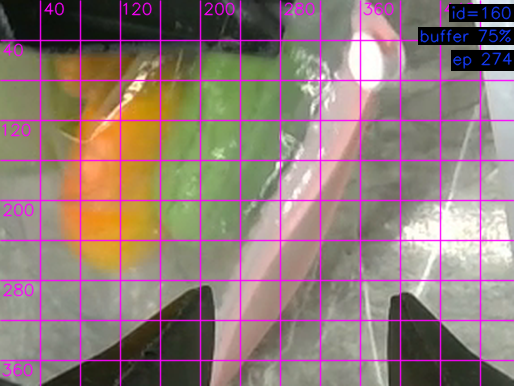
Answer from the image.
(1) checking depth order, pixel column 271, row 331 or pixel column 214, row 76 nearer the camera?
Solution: pixel column 214, row 76
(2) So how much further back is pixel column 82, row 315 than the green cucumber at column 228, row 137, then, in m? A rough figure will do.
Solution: 0.19 meters
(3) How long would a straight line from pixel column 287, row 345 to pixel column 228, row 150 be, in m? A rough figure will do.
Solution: 0.12 meters
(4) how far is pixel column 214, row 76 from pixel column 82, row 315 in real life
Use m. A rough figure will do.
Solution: 0.24 meters
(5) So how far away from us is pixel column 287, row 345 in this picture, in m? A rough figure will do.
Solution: 0.35 meters
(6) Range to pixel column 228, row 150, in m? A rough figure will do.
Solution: 0.27 meters
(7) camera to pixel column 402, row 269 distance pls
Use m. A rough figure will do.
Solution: 0.29 meters
